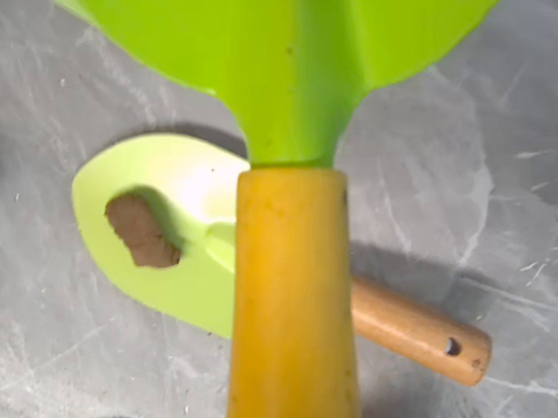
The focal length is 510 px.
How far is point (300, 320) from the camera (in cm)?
7.3
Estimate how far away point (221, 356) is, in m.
0.234
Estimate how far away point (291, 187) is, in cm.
7.7
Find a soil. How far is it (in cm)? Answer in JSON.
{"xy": [131, 218], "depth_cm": 21.7}
